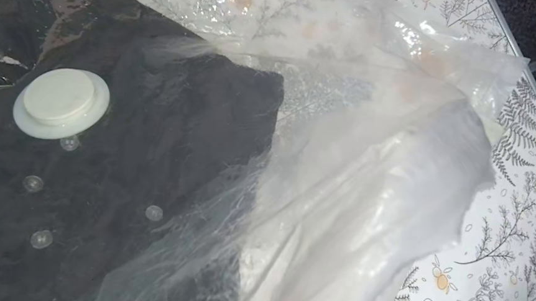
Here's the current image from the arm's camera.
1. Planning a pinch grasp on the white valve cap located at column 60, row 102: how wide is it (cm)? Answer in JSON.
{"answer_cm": 5.9}
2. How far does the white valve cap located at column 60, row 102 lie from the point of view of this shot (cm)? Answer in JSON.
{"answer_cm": 26.4}
